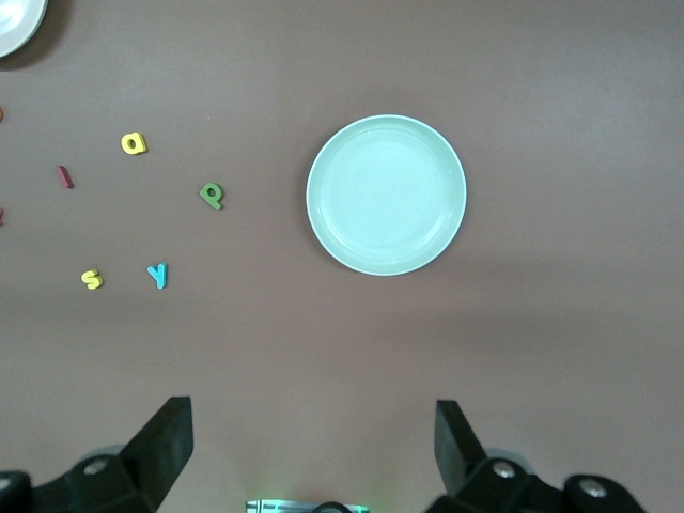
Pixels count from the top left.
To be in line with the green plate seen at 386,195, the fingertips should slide 68 millimetres to the right.
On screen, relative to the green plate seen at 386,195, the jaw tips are lower.
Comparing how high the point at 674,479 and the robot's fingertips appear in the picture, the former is lower.
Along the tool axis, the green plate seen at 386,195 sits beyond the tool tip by 380 millimetres.
